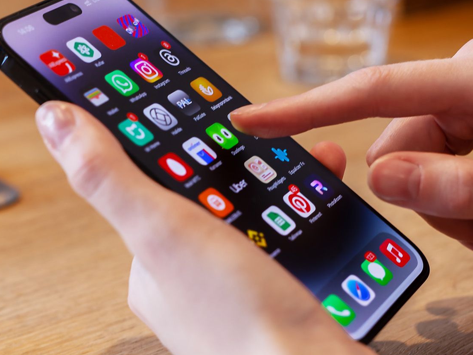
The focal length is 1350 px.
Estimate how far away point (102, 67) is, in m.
0.408
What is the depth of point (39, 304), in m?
0.457
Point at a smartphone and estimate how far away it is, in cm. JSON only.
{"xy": [209, 148], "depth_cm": 41.0}
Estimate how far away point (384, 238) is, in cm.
41.5
